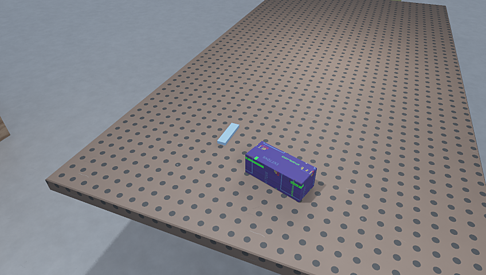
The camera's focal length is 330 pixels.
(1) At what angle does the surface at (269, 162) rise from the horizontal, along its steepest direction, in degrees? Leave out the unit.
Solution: 1
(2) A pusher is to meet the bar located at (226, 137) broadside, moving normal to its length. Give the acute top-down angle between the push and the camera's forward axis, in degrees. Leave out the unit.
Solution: 66
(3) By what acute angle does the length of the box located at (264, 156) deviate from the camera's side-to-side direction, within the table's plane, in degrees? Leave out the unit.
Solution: 40
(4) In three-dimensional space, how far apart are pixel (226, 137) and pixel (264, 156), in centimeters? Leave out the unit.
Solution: 13
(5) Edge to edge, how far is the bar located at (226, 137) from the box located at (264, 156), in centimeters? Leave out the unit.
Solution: 8
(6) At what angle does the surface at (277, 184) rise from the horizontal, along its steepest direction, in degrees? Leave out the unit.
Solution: 90
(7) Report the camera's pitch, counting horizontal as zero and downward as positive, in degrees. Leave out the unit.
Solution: 38
